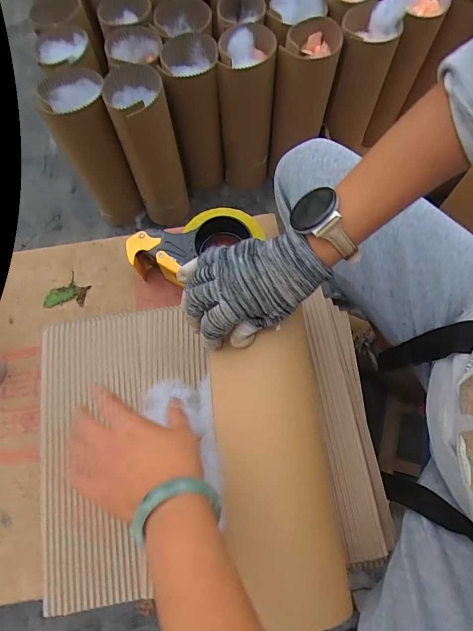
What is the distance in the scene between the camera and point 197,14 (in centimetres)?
60.5

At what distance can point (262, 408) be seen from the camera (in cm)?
36.4

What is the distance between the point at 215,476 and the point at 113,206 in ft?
1.952

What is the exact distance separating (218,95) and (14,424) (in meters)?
0.574

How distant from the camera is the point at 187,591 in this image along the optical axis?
0.192 meters

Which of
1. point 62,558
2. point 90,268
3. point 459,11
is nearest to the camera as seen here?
point 62,558

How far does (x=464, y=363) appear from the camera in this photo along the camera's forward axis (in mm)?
331

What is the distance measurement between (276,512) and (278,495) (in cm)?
1.4

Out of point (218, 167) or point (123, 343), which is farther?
point (218, 167)

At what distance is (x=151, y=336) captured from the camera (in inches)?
17.27

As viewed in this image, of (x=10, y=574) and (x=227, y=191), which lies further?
(x=227, y=191)

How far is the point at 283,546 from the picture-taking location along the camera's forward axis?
0.312 meters

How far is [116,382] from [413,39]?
70.6 cm

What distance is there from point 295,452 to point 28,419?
1.098 ft

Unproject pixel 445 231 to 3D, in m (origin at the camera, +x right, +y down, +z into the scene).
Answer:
(0.247, -0.100, 0.452)

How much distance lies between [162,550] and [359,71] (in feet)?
2.421

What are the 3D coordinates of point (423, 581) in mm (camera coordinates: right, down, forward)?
(159, 227, 326)

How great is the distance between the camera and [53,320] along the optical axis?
516 millimetres

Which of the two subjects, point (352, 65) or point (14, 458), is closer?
point (14, 458)

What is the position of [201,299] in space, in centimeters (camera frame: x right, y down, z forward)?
(-3.0, -1.4, 33.3)

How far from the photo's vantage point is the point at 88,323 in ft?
1.458

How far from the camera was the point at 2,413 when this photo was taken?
47.9cm

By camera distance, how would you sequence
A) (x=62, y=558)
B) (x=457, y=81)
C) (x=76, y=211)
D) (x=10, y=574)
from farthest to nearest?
1. (x=76, y=211)
2. (x=10, y=574)
3. (x=62, y=558)
4. (x=457, y=81)
